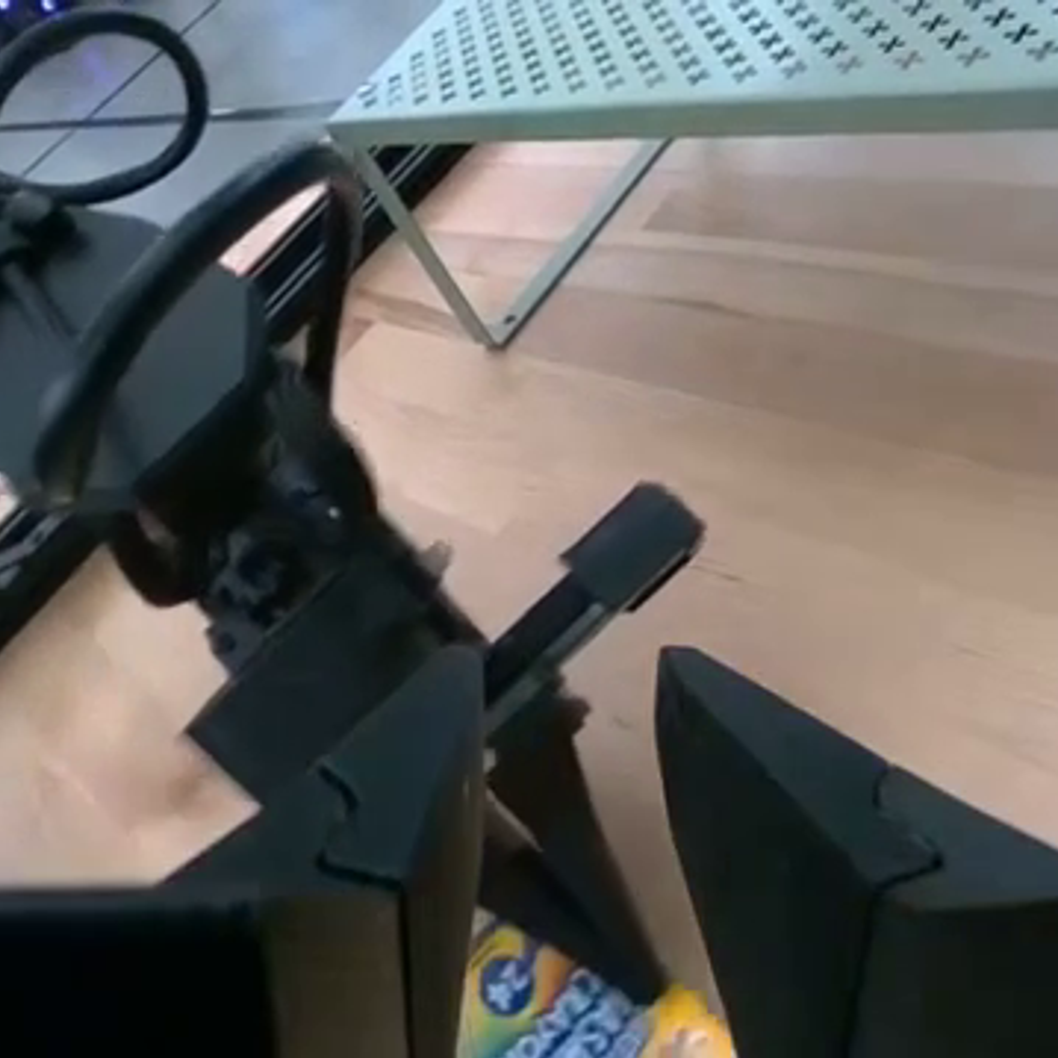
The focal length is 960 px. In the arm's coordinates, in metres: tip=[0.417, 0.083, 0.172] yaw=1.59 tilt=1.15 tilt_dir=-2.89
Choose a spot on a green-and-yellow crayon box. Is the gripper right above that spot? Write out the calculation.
Green-and-yellow crayon box: at (543, 1015)
Going straight down, the gripper lands at: (892, 1055)
Gap right in the image ≈ -0.092 m
Gap up in the image ≈ 0.020 m
Image right, in the arm's axes = (cos(yaw), sin(yaw)) = (cos(1.59), sin(1.59)) = (-0.019, 1.000)
Image up, in the arm's axes = (-sin(yaw), cos(yaw)) = (-1.000, -0.019)
Move = gap right * image right + gap up * image up = -0.092 * (-0.019, 1.000) + 0.020 * (-1.000, -0.019) = (-0.018, -0.092) m
New position = tip + move = (0.417, 0.083) + (-0.018, -0.092) = (0.399, -0.009) m
Distance to move = sqrt((-0.018)^2 + (-0.092)^2) = 0.094 m
Lined up (within 0.02 m)? 0.094 >= 0.02, so no
